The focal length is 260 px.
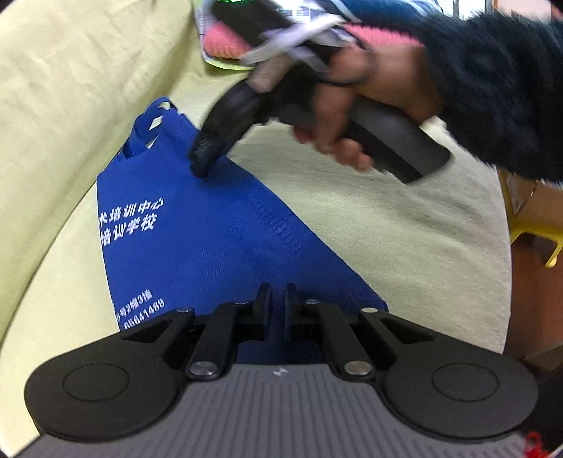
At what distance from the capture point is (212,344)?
72 millimetres

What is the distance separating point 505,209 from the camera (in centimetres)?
19.5

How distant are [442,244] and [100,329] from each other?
32.3 cm

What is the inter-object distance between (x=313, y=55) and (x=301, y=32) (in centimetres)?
1.8

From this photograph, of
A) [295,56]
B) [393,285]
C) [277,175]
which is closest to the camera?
[295,56]

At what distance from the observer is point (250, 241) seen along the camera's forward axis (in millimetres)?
188

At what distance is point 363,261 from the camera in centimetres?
19.1

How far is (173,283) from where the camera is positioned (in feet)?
0.604

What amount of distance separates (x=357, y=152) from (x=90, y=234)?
336 millimetres

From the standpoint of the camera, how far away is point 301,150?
27.1cm

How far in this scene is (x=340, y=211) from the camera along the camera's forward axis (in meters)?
0.220

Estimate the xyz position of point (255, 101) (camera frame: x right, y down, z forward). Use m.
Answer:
(-0.019, -0.090, 0.159)

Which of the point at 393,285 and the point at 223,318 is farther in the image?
the point at 393,285

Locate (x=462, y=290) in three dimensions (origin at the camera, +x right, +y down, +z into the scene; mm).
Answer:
(136, 41, 163)

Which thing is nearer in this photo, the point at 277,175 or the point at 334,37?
the point at 334,37

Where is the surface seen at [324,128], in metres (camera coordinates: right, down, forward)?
(0.027, -0.072, 0.164)

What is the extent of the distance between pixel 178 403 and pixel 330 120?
0.549 feet

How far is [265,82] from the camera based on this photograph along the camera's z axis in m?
0.149

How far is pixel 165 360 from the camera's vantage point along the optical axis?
0.063 metres

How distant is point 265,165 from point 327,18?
0.161 m

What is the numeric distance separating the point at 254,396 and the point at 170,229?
0.189 meters

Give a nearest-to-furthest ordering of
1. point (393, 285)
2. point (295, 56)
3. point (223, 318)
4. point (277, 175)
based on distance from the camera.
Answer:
1. point (223, 318)
2. point (295, 56)
3. point (393, 285)
4. point (277, 175)

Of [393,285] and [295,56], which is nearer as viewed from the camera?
[295,56]
